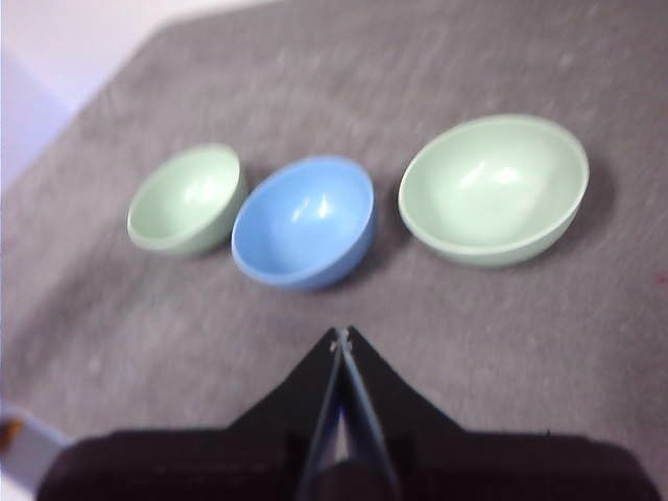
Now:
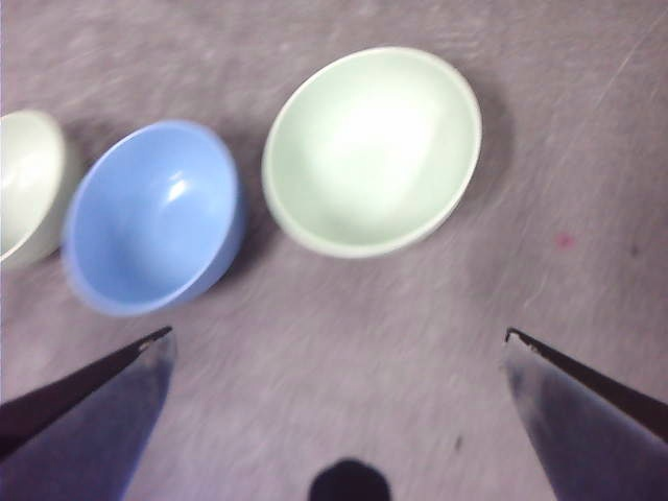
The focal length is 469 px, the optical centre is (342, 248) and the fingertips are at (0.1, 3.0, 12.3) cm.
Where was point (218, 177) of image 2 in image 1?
[357, 198]
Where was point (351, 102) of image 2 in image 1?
[474, 156]
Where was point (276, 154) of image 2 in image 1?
[410, 184]
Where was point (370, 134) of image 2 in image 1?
[486, 183]
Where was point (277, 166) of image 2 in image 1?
[408, 193]
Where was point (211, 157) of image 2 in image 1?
[355, 184]
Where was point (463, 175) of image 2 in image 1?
[571, 205]
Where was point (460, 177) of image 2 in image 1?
[568, 206]
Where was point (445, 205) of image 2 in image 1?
[552, 223]
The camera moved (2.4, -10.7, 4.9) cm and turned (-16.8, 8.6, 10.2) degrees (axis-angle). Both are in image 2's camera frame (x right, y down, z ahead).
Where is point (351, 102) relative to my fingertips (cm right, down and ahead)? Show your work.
In image 1: (474, 156)
Lens distortion: small
With the camera's turn undone = (474, 156) rotated by (16.8, -8.6, -10.2) degrees = (378, -13)
Shift in y = -13 - 102 = -115 px
Pixels from centre = -13 - 248 = -261 px
Depth = (focal length · move down - pixels from centre · move ahead) / shift = (469 · (-10.7) - (-261) · 4.9) / (-115) = (-5018.3 - (-1278.9)) / (-115) = -3739.4 / (-115) = 32.5 cm
Right of the camera = (x - centre x) · depth / focal length = (351 - 342) · 32.5 / 469 = 0.6 cm
Down from the camera = (y - centre y) · depth / focal length = (102 - 248) · 32.5 / 469 = -10.1 cm
Offset = (right, down, depth) - fingertips = (0.6, -10.1, 32.5) - (0.1, 3.0, 12.3) = (0.5, -13.1, 20.2) cm
Would closing now pinch that exact spot? no
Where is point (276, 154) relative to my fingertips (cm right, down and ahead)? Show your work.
In image 1: (410, 184)
Lens distortion: small
With the camera's turn undone = (410, 184) rotated by (16.8, -8.6, -10.2) degrees = (316, 29)
Shift in y = 29 - 154 = -125 px
Pixels from centre = 29 - 248 = -219 px
Depth = (focal length · move down - pixels from centre · move ahead) / shift = (469 · (-10.7) - (-219) · 4.9) / (-125) = (-5018.3 - (-1073.1)) / (-125) = -3945.2 / (-125) = 31.6 cm
Right of the camera = (x - centre x) · depth / focal length = (276 - 342) · 31.6 / 469 = -4.4 cm
Down from the camera = (y - centre y) · depth / focal length = (154 - 248) · 31.6 / 469 = -6.3 cm
Offset = (right, down, depth) - fingertips = (-4.4, -6.3, 31.6) - (0.1, 3.0, 12.3) = (-4.5, -9.3, 19.3) cm
Would closing now pinch that exact spot? no
